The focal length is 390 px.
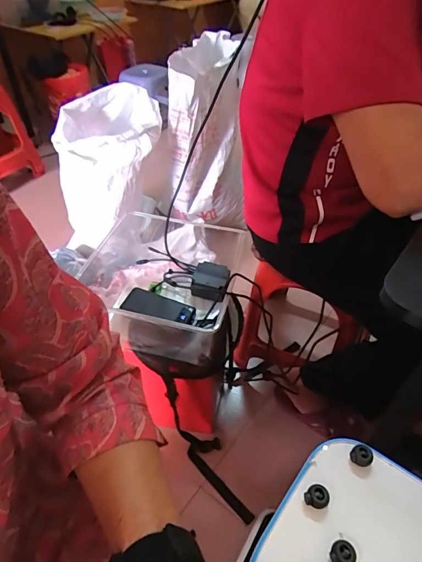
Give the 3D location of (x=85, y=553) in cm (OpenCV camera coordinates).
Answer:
(-12.1, 26.4, 37.4)

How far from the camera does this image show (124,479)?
279 millimetres

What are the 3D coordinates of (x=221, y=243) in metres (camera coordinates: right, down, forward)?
(0.045, -0.156, 1.606)

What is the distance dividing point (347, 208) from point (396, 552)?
53.6 centimetres

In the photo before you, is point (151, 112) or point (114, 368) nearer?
point (114, 368)

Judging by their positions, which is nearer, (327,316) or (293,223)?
(293,223)

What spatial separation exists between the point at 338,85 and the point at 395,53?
0.265ft

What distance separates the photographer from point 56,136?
1184 millimetres

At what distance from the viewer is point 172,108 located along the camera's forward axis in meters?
1.214

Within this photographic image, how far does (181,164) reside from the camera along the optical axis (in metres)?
1.339

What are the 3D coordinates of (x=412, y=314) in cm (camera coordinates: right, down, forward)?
(18.0, 3.0, 34.5)

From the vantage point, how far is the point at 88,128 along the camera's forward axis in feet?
4.310

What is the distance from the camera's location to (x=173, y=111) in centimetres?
122.3

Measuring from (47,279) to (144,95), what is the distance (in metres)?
1.188

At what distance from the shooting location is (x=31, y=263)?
0.271 meters

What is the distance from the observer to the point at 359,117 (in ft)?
1.487

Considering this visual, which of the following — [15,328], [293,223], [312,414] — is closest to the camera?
[15,328]

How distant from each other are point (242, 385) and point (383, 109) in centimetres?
86.1

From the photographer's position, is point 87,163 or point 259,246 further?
point 87,163

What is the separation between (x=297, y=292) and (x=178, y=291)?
0.598 m

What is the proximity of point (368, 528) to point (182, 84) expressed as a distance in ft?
3.804

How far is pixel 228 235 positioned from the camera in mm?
1580

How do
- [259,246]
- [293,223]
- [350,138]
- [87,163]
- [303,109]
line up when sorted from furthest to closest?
[87,163], [259,246], [293,223], [303,109], [350,138]
